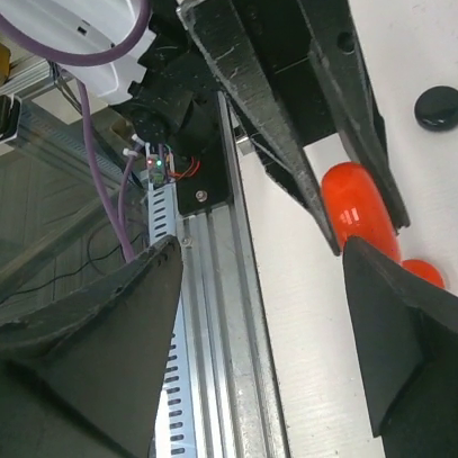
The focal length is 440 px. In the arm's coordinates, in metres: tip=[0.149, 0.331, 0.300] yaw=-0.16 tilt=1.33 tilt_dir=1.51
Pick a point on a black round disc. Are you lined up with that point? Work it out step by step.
Black round disc: at (441, 106)
Going straight down, the gripper lands at: (384, 335)
Offset right in the image ~ 0.081 m
Offset up in the image ~ 0.212 m
Image right, in the arm's axes = (cos(yaw), sin(yaw)) = (cos(-0.16), sin(-0.16)) = (0.987, -0.159)
Image up, in the arm's axes = (-sin(yaw), cos(yaw)) = (0.159, 0.987)
Move = offset right * image right + offset up * image up = 0.081 * (0.987, -0.159) + 0.212 * (0.159, 0.987) = (0.114, 0.196) m
Target = tip + move = (0.149, 0.331) + (0.114, 0.196) = (0.263, 0.527) m
Length of the move = sqrt(0.114**2 + 0.196**2) = 0.227 m
Lined up (within 0.02 m)? 0.227 >= 0.02, so no
